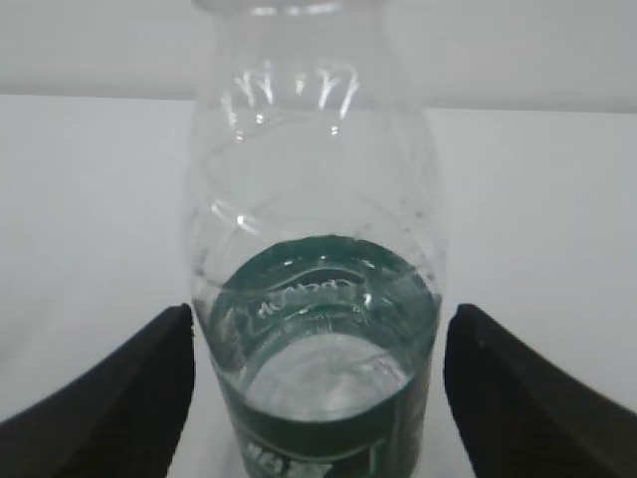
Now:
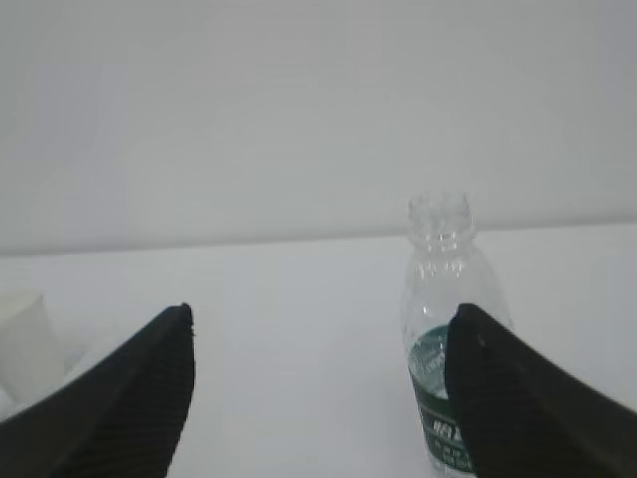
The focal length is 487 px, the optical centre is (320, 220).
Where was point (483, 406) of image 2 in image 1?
on the gripper
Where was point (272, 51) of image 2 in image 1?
out of view
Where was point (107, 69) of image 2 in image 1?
out of view
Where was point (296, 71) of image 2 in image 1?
out of view
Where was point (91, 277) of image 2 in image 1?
out of view
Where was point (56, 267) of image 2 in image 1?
out of view
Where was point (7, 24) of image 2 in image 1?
out of view
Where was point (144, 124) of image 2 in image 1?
out of view
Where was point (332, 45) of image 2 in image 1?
out of view
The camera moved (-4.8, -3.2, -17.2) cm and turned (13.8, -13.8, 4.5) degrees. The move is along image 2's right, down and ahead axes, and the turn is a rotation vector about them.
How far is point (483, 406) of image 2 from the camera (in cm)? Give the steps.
Same point in image 1: it moves with the camera, so can't triangulate
Depth ~ 9.6 cm
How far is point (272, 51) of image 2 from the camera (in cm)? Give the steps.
Same point in image 1: out of view, so can't triangulate
Depth ~ 53.8 cm
